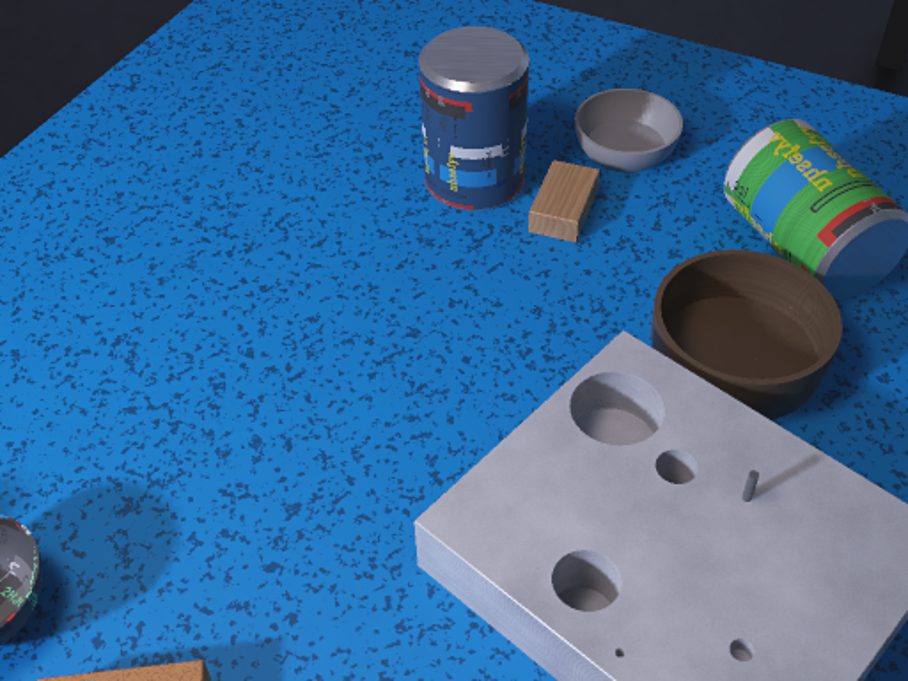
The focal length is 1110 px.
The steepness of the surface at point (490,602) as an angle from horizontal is 90 deg.
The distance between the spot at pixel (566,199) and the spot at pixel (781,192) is 6 inches.
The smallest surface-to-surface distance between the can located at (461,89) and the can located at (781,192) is 6 inches.
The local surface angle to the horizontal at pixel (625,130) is 1 deg.
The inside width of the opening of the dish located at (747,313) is 4 inches.
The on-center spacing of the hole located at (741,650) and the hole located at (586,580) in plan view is 3 inches.
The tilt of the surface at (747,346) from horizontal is 0 deg.
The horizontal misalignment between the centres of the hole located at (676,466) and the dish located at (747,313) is 5 inches.
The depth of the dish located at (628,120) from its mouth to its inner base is 1 inch.
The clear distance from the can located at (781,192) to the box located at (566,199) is 3 inches.
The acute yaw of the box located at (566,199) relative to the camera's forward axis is 21 deg.
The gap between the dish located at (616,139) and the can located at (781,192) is 2 inches.
